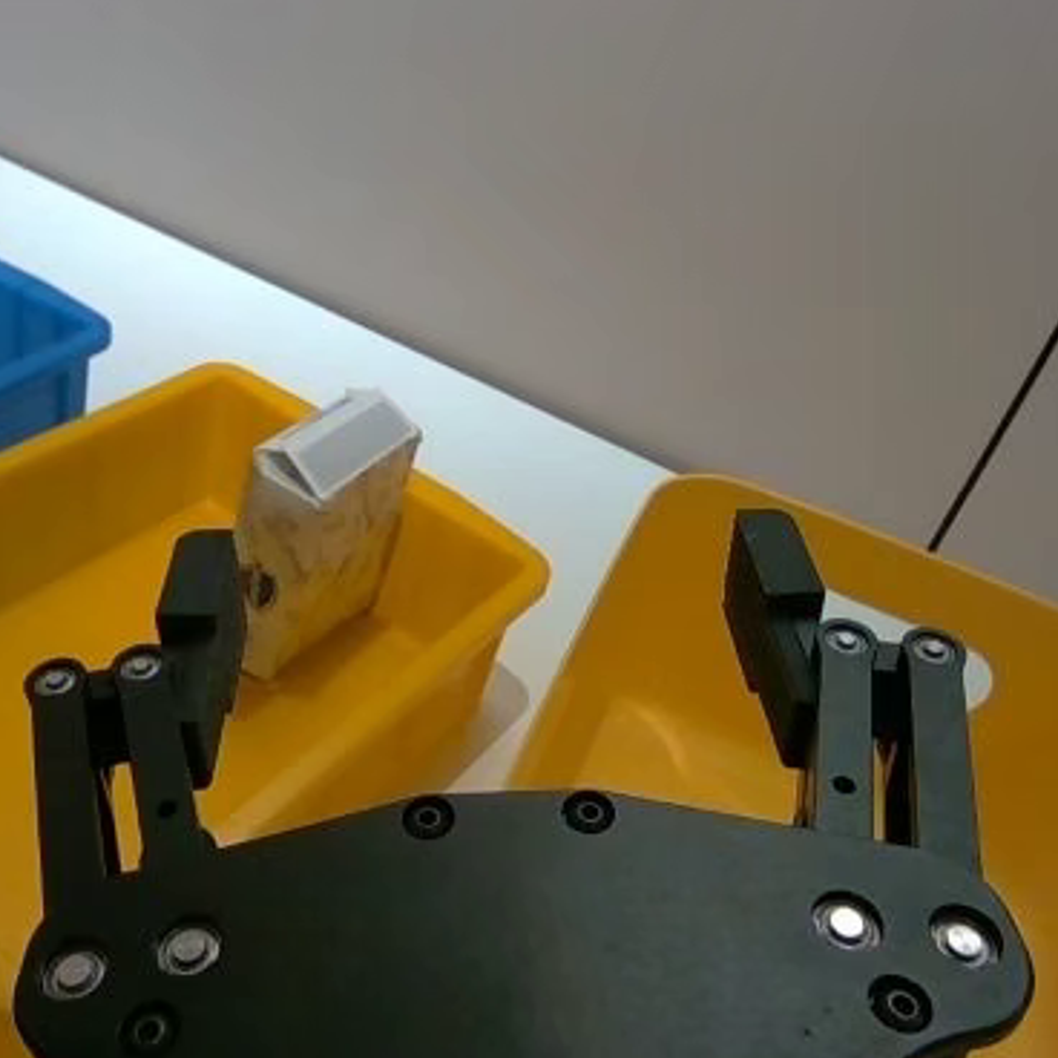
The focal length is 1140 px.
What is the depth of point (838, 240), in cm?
52.7
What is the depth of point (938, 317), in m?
0.520
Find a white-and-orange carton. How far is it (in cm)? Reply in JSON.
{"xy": [317, 504], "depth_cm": 37.5}
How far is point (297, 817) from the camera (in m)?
0.333
